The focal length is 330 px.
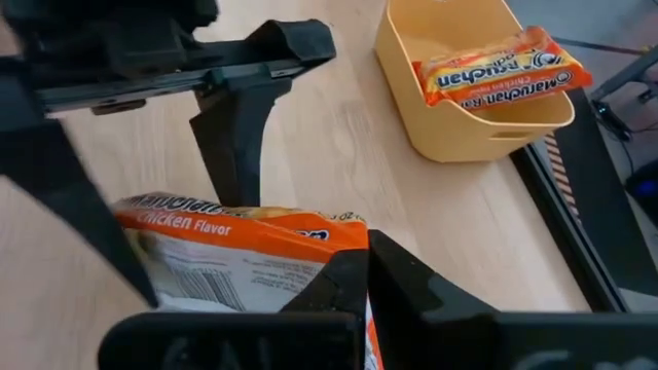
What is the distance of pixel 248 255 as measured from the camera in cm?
11.3

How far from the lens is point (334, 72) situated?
0.345 metres

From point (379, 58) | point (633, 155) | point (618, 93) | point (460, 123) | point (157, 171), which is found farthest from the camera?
point (618, 93)

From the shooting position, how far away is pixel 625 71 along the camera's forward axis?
82.39 inches

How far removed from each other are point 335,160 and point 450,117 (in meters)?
0.102

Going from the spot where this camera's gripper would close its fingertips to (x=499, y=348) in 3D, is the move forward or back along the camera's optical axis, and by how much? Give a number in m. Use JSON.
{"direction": "back", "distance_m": 0.074}

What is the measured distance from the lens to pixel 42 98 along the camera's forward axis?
10.5cm

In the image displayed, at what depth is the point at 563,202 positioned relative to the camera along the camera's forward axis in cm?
32.9

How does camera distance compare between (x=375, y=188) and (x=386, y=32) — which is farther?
(x=386, y=32)

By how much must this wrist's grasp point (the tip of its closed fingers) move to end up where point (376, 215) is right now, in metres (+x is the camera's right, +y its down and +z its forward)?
(0.028, 0.005, 0.170)

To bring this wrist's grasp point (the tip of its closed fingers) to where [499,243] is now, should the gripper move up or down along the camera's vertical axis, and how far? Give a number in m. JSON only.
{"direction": "down", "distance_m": 0.033}

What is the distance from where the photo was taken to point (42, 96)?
105 millimetres

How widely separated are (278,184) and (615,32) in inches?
153.10

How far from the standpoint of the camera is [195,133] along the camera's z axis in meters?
0.173

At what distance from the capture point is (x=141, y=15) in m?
0.108

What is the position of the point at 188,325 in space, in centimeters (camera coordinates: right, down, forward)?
(-1.5, 1.5, 3.5)

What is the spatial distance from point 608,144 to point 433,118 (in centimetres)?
239.1

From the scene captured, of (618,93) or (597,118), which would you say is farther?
(618,93)

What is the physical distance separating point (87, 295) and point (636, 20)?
461.4cm

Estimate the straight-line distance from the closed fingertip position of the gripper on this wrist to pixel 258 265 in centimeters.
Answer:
3.6

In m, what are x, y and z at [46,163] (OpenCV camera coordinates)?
(-0.085, -0.007, 0.099)

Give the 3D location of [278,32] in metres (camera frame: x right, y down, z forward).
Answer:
(-0.023, -0.067, 0.144)

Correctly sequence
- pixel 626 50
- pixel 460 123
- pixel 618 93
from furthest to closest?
pixel 626 50, pixel 618 93, pixel 460 123

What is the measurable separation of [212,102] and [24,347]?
0.163m

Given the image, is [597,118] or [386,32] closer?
[386,32]

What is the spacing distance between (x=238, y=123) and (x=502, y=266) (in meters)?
0.262

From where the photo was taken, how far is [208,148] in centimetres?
16.6
